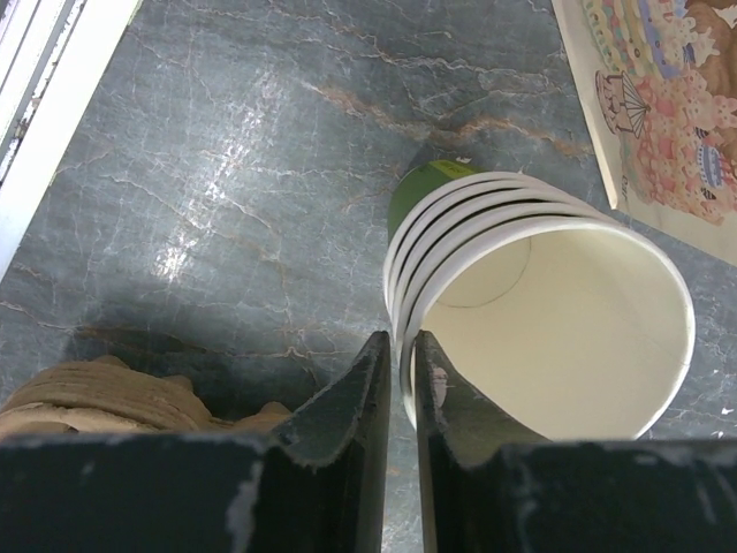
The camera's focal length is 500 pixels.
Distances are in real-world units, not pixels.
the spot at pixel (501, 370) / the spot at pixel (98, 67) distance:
25.2 cm
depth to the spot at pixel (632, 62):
22.4 cm
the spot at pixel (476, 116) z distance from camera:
28.5 cm
